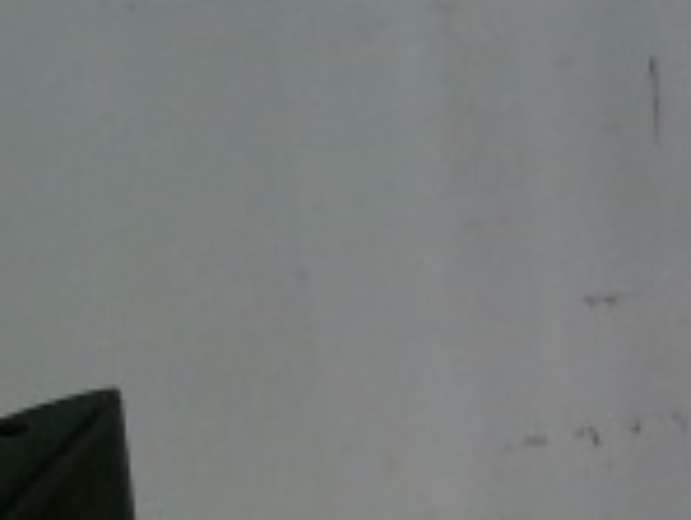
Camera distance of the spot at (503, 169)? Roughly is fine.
Measured from the camera, the spot at (503, 169) is 193 millimetres away.
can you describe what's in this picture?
it's mostly a plain, pale grey surface with a few small dark marks and scuffs on the right side. a dark, angular piece, likely part of the gripper, sticks into the bottom left corner. there's not much else to see.
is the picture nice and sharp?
no, it's pretty blurry and low-res, and the lighting is dull.
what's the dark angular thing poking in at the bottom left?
it looks like part of the gripper, probably the tip of one of its fingers.
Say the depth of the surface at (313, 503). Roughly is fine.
The range from the camera to the surface at (313, 503) is 209 millimetres.
